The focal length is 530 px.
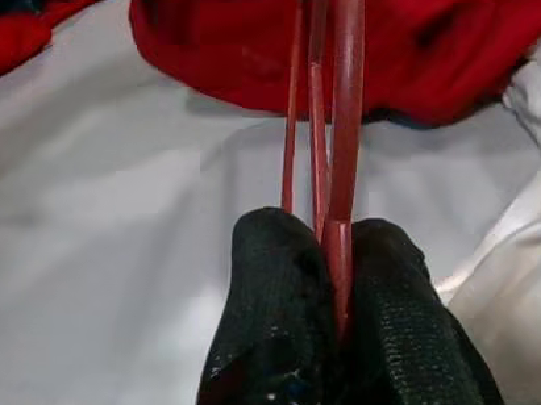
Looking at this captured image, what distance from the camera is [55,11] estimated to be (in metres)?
0.540

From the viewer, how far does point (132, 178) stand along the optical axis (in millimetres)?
299

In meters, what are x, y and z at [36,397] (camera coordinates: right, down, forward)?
(-0.089, 0.074, 0.207)

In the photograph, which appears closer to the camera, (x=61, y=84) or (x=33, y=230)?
(x=33, y=230)

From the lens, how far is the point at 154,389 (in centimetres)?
19.5

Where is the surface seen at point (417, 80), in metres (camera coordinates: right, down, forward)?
(0.069, -0.057, 0.248)

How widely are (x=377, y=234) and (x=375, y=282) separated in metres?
0.012

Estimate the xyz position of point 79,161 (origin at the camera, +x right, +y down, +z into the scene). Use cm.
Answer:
(-11.7, -2.5, 32.9)

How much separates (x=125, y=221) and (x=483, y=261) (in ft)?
0.577

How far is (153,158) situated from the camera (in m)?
0.307

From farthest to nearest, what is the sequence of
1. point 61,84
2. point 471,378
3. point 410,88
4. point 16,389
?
point 61,84
point 410,88
point 16,389
point 471,378

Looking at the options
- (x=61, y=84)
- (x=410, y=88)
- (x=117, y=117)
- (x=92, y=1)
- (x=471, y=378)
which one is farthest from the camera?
(x=92, y=1)

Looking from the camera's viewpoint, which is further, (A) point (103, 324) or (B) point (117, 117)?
(B) point (117, 117)

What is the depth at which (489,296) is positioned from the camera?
0.157 m

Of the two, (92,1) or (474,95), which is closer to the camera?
(474,95)

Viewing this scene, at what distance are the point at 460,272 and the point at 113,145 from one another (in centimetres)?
22.6

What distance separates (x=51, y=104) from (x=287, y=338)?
392 millimetres

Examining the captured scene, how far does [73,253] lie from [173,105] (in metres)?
0.125

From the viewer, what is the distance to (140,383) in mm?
199

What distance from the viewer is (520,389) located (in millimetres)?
143

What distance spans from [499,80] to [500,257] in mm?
112

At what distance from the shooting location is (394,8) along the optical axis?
9.56 inches

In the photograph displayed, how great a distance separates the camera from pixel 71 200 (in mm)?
299
